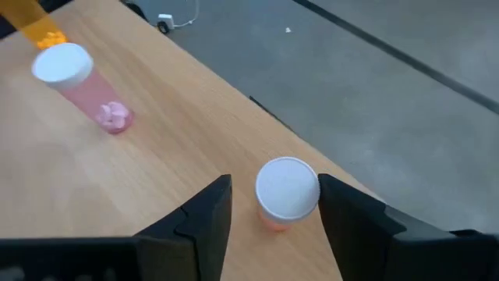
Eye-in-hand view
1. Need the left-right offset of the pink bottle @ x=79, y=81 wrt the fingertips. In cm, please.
Taken left-right from the claw, the pink bottle @ x=79, y=81 is located 10.1 cm left.
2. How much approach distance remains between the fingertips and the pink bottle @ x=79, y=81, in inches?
The approach-axis offset between the TCP and the pink bottle @ x=79, y=81 is 1.4 in.
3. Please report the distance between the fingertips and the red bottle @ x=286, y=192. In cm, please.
Measured at the fingertips, my distance to the red bottle @ x=286, y=192 is 1.0 cm.
